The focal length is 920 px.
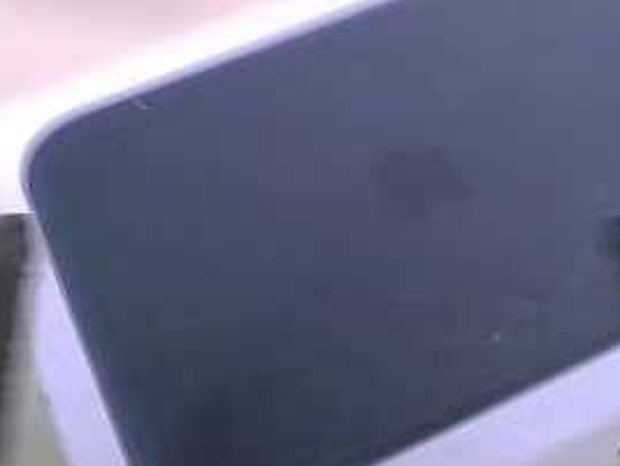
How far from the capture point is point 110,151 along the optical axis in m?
0.150

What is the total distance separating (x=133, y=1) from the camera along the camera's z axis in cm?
19.9

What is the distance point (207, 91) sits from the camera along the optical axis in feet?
0.519

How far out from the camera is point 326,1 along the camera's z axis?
17.6 centimetres

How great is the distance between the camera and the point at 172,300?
13.1cm

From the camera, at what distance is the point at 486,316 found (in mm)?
130

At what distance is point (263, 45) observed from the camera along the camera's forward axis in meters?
0.167

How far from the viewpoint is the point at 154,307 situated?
13.1 cm

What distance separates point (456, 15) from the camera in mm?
166
